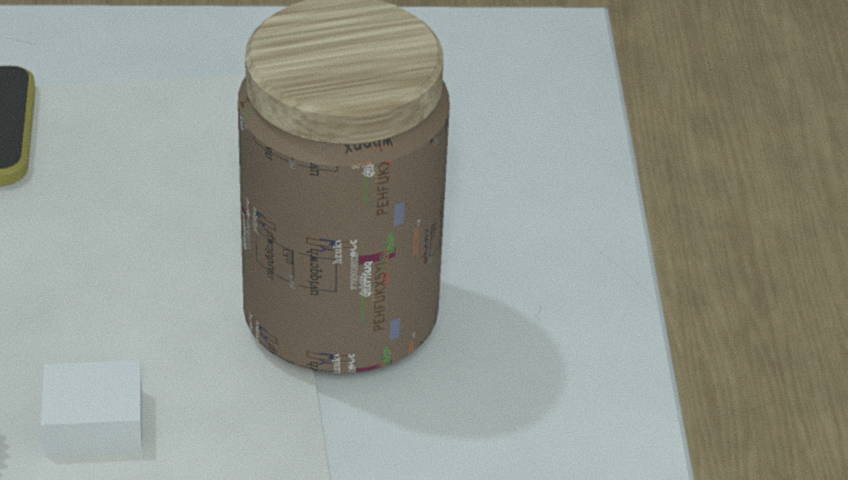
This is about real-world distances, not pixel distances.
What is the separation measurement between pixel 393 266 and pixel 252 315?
62 mm

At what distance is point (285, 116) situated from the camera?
67.6cm

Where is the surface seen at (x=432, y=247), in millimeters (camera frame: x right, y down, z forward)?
(3, 3, 727)

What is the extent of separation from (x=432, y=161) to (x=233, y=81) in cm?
19.4

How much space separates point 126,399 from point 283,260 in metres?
0.070

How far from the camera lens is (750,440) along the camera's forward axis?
2.017m

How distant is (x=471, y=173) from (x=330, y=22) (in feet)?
0.490

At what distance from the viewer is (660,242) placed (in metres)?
2.224

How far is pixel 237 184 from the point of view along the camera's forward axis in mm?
823

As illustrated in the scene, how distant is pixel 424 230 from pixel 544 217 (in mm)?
113

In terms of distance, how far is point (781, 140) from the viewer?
2.358m

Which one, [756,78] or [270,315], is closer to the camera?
[270,315]

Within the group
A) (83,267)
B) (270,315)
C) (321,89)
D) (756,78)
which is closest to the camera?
(321,89)

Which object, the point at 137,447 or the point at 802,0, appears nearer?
the point at 137,447

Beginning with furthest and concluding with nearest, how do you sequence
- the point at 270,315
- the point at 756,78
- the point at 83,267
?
the point at 756,78 → the point at 83,267 → the point at 270,315

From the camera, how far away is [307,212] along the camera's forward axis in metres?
0.694

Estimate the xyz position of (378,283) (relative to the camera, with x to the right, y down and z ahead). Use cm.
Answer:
(-1.5, 1.4, 71.6)

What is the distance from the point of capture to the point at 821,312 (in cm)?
215.3

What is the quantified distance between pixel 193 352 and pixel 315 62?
12.6cm

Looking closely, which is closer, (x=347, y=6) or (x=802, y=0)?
(x=347, y=6)

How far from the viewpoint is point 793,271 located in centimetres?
219.7

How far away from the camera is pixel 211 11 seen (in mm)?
911

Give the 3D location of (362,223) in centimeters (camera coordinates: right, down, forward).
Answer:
(-2.0, -0.5, 69.6)
